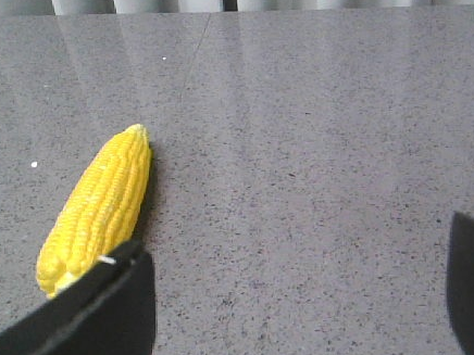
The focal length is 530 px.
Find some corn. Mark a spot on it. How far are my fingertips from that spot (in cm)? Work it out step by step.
Where the fingertips would meet: at (307, 275), depth ≈ 11.7 cm
Corn: at (97, 219), depth ≈ 35.5 cm
Ahead = object depth - fingertip depth = 35.5 - 11.7 = 23.8 cm
Right of the fingertips ≈ -13.2 cm
Down from the fingertips ≈ 2.8 cm
Straight-line distance = sqrt(ahead^2 + right^2 + down^2) = sqrt(23.8^2 + (-13.2)^2 + 2.8^2) = 27.4 cm
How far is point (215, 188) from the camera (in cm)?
44.6
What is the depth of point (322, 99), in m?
0.555
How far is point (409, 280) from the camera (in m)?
0.362
